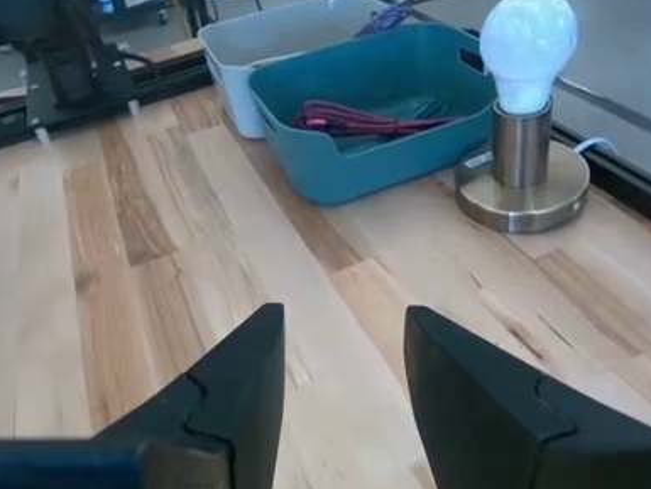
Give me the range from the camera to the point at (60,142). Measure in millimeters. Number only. 592
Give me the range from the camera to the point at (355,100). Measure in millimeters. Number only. 539
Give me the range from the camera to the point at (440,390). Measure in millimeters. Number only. 87
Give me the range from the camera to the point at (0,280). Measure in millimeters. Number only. 425
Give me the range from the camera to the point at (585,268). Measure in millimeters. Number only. 376
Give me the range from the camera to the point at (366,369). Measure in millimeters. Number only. 332
